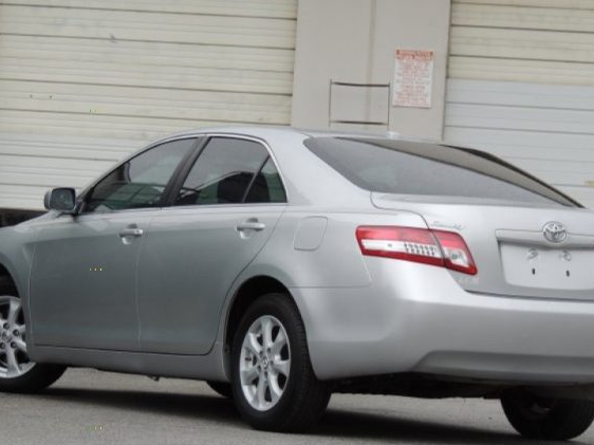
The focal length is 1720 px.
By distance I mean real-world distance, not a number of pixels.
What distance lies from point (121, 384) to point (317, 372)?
4.58 meters

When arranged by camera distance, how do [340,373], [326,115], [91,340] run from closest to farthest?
[340,373] → [91,340] → [326,115]

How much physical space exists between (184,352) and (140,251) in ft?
2.27

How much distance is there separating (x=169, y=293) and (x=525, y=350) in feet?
6.71

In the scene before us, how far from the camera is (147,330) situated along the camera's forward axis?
8918 millimetres

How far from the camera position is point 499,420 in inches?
404

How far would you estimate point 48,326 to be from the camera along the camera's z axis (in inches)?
379

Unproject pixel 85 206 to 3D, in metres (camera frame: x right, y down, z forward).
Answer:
(-1.20, -0.09, 9.75)

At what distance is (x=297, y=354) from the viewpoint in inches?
306

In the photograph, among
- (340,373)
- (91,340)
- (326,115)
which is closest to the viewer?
(340,373)

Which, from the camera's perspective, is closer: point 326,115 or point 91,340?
point 91,340

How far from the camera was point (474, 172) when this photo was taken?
8395mm

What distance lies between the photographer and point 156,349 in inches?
348

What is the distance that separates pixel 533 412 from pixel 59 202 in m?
2.88

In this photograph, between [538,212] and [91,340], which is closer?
[538,212]

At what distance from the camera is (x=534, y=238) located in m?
7.70

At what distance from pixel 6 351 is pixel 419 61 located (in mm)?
6091

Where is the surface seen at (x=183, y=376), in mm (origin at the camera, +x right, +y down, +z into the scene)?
(-578, 786, 8747)

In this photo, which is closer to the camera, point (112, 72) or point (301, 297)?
point (301, 297)

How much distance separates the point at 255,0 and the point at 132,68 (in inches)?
49.2

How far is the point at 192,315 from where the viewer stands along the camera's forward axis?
859 centimetres

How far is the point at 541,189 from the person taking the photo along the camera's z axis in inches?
335

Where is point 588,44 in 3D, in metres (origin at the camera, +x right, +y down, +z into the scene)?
(2.59, -1.58, 15.25)
